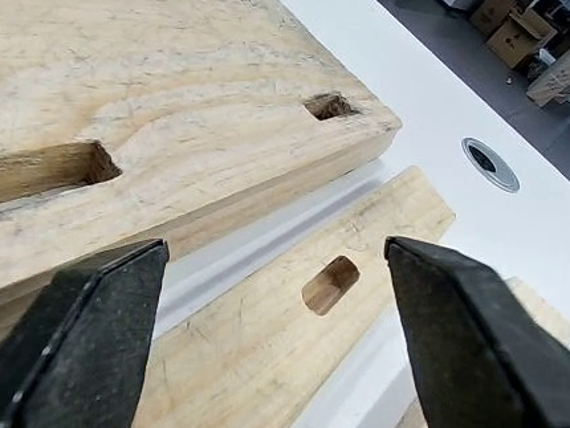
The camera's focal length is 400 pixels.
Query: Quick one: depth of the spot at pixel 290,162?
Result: 5.9 in
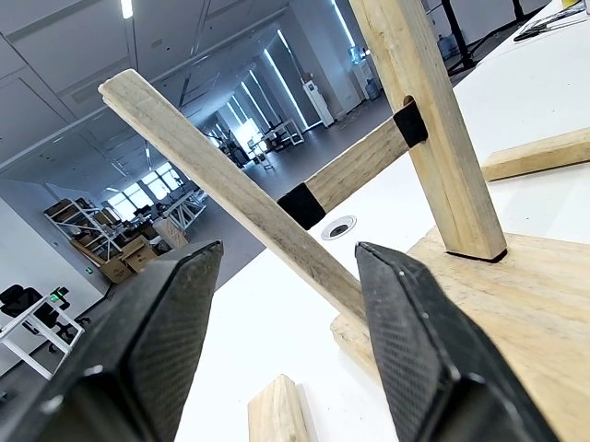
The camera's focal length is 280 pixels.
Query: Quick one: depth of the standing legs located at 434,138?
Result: 6.7 in
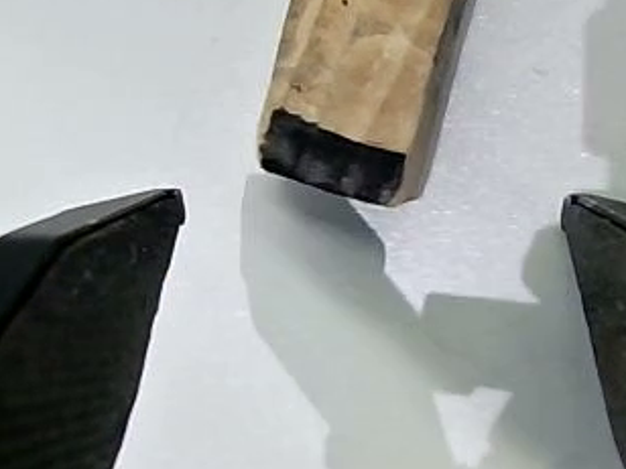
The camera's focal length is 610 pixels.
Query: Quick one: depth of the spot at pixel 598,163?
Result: 3.9 in
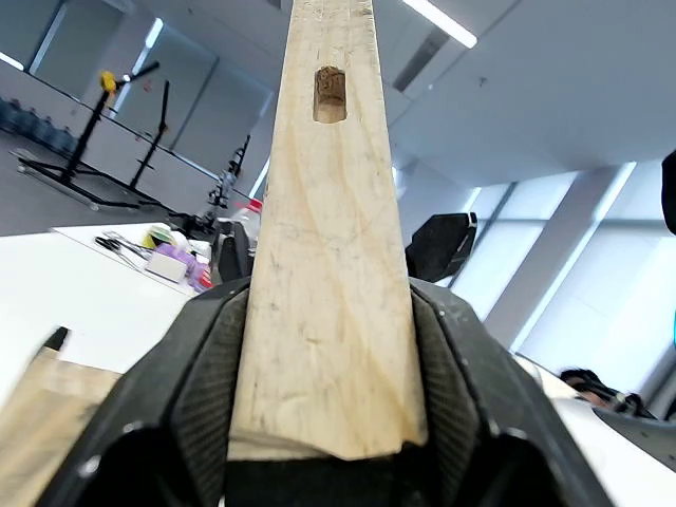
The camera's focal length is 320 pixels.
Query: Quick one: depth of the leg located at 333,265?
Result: 3.2 in
